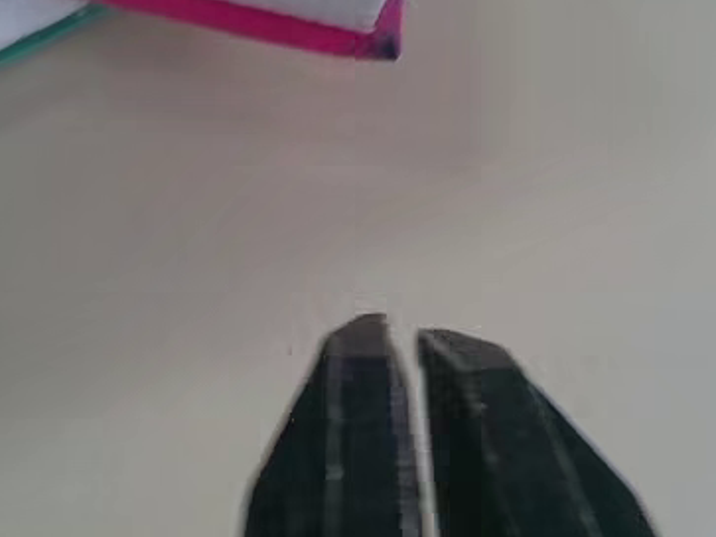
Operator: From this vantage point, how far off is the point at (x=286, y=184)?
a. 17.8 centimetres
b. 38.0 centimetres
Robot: a
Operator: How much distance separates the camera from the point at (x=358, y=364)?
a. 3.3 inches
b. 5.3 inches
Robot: a
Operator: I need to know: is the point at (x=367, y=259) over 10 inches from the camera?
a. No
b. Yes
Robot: a
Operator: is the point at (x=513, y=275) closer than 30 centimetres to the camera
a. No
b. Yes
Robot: b
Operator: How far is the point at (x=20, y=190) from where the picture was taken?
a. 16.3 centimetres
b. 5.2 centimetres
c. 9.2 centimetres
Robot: a
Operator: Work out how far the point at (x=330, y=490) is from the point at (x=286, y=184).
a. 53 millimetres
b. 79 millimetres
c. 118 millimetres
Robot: c
